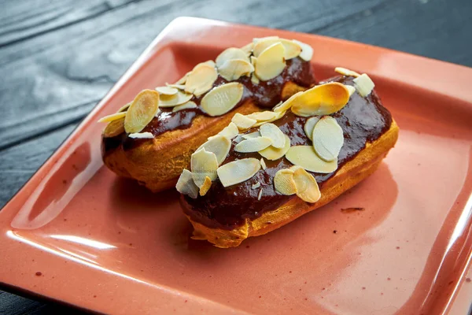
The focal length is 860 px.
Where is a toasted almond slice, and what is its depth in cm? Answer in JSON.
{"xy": [321, 100], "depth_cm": 33.4}
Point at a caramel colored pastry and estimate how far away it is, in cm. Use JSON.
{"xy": [286, 161], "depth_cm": 32.0}
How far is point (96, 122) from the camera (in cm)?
38.2
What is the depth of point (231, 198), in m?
0.312
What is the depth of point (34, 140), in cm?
42.8
